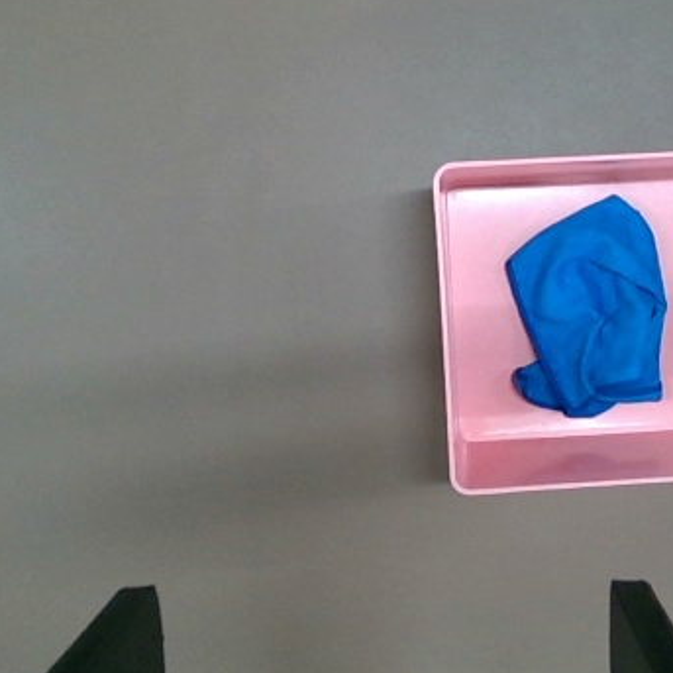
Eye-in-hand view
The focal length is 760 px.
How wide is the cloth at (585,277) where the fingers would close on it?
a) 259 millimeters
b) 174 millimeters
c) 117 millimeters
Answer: c
